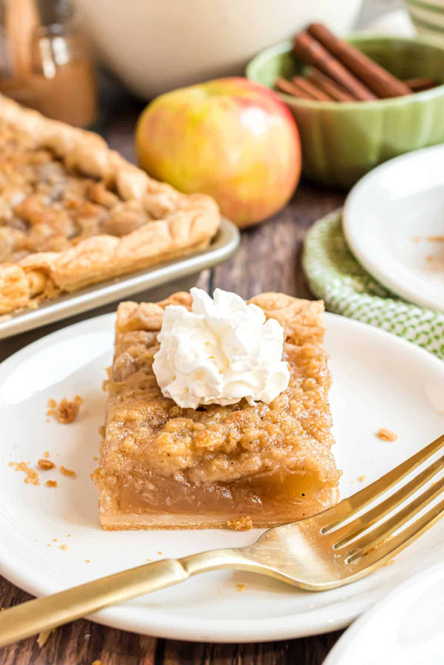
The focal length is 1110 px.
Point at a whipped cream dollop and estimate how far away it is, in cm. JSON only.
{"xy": [219, 352], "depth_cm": 36.3}
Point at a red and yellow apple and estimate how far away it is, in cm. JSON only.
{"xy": [224, 146], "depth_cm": 49.5}
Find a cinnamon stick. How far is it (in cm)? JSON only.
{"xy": [359, 64], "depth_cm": 56.0}
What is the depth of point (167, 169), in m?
0.505
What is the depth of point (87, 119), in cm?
61.5
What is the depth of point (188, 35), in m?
0.582
